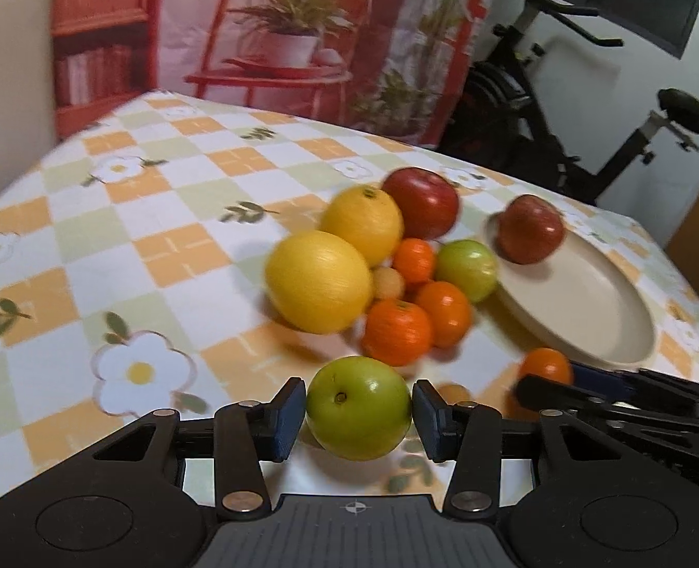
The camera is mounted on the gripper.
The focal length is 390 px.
[request] Next: depth of pixel column 167, row 177 minus depth of the tablecloth seen at column 105, row 235. A rough figure will do.
[reply] approx. 7 cm
[request] Next: depth of pixel column 665, row 204 minus depth of pixel column 322, row 300. A rough figure will do.
[reply] approx. 89 cm
[request] Next: depth of pixel column 489, row 32 minus depth of pixel column 374, row 228. A rough figure will do.
[reply] approx. 92 cm
[request] Next: depth of pixel column 280, row 35 minus depth of pixel column 350, row 485. A rough figure will do.
[reply] approx. 58 cm
[request] Checking: how far is pixel column 489, row 32 from the tablecloth seen at column 105, row 235? A rough figure will do.
[reply] approx. 145 cm
